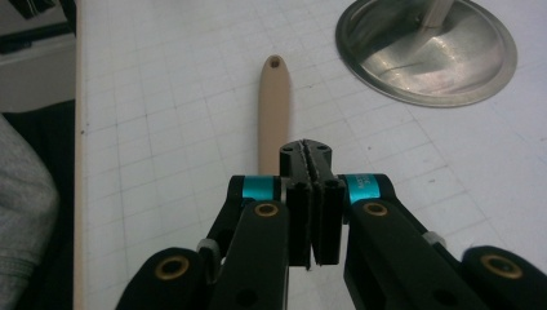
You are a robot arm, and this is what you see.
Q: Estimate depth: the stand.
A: 8.7 in.
